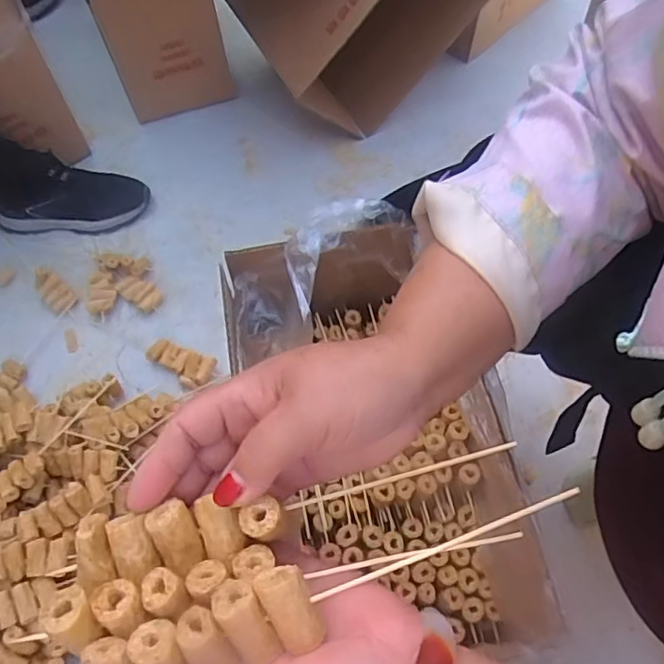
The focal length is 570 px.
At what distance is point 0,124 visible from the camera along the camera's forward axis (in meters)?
0.905

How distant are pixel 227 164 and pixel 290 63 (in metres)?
0.217

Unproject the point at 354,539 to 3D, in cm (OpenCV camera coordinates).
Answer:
(2.1, 18.9, 51.8)

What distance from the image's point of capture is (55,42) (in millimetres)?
1147

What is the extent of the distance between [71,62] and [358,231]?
2.886 ft

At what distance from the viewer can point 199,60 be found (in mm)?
1006

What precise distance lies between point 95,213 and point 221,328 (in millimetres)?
296

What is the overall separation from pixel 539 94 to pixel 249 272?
30.2cm

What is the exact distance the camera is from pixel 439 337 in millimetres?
270

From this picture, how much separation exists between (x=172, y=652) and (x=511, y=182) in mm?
271

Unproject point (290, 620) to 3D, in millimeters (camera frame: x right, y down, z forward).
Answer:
(-17, 120, 236)

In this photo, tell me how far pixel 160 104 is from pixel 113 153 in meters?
0.133

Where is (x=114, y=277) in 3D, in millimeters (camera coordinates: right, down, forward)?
(-336, -84, 894)

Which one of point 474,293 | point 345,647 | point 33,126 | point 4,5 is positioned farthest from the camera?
point 33,126

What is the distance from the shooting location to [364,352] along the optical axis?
26.7cm

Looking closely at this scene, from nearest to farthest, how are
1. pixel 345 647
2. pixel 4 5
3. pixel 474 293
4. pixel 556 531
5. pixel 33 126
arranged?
1. pixel 345 647
2. pixel 474 293
3. pixel 556 531
4. pixel 4 5
5. pixel 33 126

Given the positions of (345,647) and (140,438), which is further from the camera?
(140,438)

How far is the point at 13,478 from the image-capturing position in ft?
2.159

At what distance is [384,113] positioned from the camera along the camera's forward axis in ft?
3.401

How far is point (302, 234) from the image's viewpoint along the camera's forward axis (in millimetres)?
506

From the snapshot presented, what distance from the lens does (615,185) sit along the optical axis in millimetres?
300

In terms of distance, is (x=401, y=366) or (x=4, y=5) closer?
(x=401, y=366)

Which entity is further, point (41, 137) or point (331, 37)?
point (41, 137)
